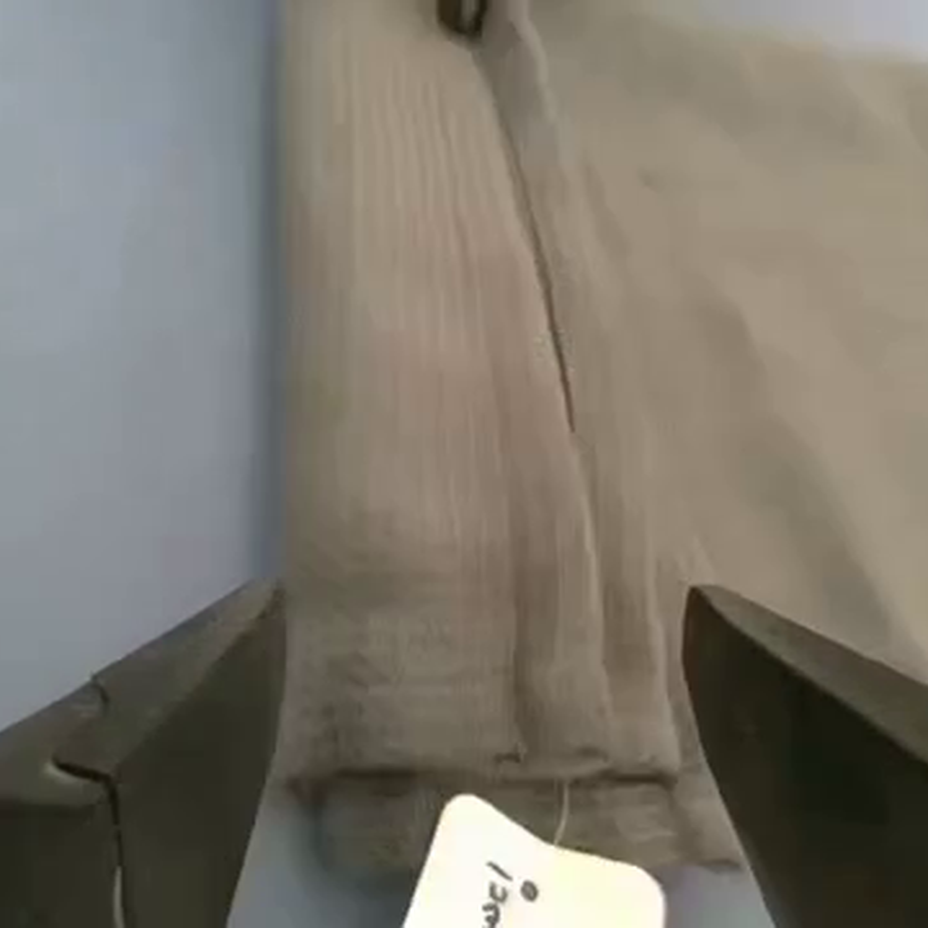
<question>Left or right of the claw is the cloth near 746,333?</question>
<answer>Right</answer>
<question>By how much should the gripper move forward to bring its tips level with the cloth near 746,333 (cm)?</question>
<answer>11.0 cm</answer>
